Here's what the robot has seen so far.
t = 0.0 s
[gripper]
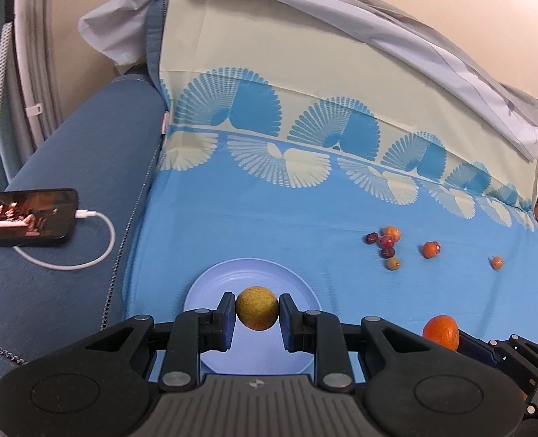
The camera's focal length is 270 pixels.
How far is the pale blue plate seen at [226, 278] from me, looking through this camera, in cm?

40.5 centimeters

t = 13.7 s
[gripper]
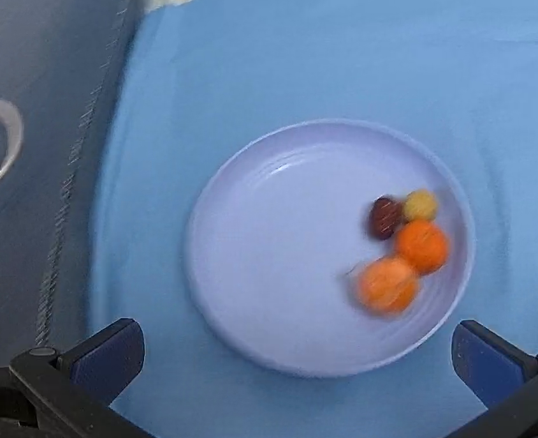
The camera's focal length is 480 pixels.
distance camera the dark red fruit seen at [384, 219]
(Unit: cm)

32.9 centimeters

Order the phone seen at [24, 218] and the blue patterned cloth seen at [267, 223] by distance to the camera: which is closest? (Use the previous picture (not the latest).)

the phone

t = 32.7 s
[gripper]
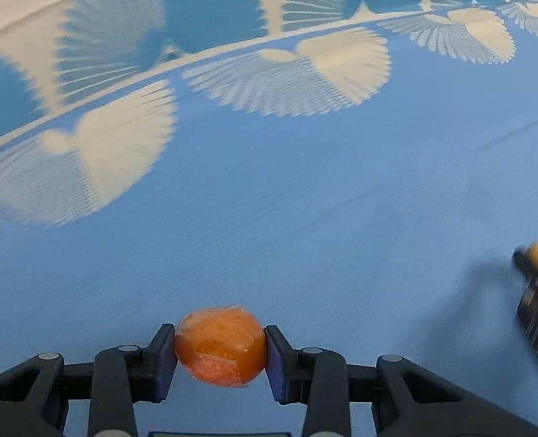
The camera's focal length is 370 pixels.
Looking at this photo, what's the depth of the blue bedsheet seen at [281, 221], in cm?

32.0 centimeters

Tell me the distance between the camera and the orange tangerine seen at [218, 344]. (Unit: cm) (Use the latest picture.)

12.3 centimeters

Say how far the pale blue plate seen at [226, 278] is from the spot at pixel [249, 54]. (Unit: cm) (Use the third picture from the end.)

50.4 centimeters

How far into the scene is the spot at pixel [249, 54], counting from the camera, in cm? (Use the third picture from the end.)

56.1 centimeters

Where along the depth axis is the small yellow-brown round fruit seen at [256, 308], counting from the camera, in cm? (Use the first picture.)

12.7 centimeters

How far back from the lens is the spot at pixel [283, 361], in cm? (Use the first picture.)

33.4 centimeters

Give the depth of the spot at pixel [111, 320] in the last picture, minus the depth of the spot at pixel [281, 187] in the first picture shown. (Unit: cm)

-33.4 centimeters

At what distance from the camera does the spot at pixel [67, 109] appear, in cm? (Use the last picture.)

38.5 centimeters

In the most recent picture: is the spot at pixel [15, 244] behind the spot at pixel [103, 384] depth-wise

yes

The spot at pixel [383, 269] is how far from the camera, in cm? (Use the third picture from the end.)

50.5 centimeters

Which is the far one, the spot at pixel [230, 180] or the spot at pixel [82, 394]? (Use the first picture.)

the spot at pixel [230, 180]

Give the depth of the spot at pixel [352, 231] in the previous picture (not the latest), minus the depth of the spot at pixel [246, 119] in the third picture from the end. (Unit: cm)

-30.7 centimeters

